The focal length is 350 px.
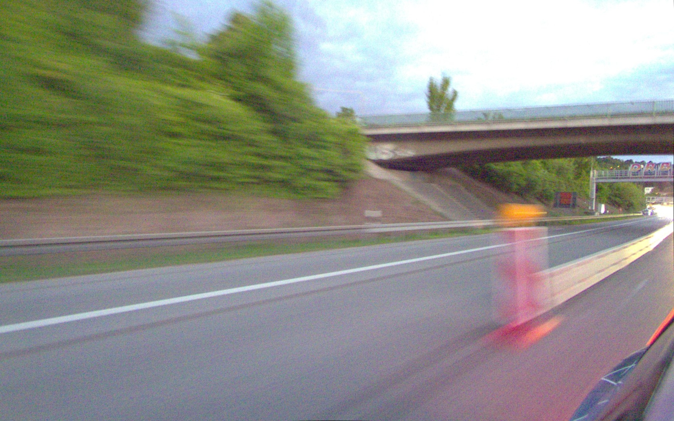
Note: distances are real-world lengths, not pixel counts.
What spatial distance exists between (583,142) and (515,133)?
4908 mm

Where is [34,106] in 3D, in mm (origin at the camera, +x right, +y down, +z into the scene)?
(-9813, -3168, 11465)

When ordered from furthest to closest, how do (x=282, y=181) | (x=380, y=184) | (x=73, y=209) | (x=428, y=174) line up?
(x=428, y=174) → (x=380, y=184) → (x=282, y=181) → (x=73, y=209)

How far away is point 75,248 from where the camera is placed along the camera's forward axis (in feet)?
24.7

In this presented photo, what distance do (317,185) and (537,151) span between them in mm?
24869

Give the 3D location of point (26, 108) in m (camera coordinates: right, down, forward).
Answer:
(-9.30, -2.86, 10.61)

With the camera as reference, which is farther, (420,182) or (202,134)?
(420,182)

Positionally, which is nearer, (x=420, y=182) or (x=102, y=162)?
(x=102, y=162)

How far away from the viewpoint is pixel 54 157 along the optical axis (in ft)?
36.7

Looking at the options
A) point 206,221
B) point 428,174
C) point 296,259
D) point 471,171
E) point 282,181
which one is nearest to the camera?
point 296,259

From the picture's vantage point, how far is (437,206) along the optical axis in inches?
1064

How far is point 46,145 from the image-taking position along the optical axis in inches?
444

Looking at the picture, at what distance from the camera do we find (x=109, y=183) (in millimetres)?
12677

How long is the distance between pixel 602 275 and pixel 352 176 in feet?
47.1

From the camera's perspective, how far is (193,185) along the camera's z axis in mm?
15275

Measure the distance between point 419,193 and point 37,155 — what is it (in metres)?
23.2

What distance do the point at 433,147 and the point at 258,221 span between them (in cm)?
1855

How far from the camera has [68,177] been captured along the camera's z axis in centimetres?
1191

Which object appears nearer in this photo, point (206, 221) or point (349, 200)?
point (206, 221)

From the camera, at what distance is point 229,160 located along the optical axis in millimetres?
14674

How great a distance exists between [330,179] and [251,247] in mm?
10783

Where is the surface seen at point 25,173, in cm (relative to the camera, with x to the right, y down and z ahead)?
(-991, -101, 1127)

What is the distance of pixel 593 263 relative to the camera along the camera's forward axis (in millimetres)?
6855
